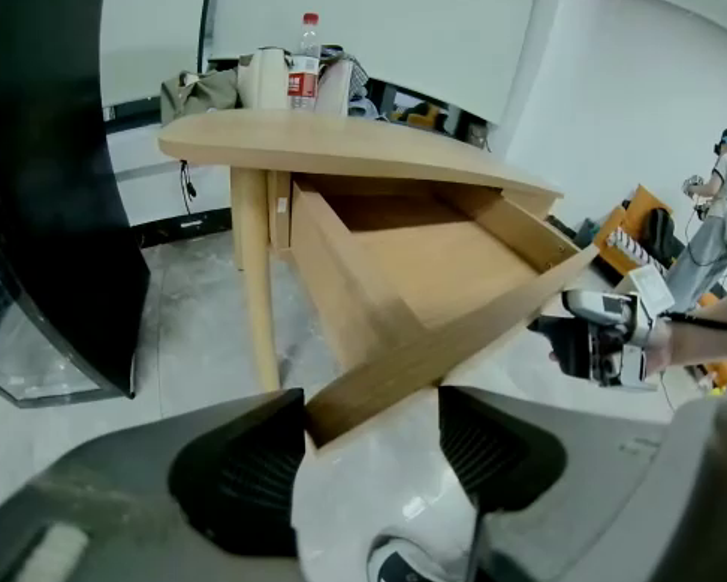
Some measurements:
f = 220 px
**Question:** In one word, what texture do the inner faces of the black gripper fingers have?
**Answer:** Ridged

**Question:** Which is farther out, the point at column 302, row 383 or the table leg seen at column 258, row 277?
**Answer:** The point at column 302, row 383.

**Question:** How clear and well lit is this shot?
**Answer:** It is brightly lit but somewhat soft and blurry, with wide-angle distortion.

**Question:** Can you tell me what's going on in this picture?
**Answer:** A gripper with black fingers is at the front of an open, empty wooden drawer in a light wood table, with a bottle and other items on top and a person's arm off to the right.

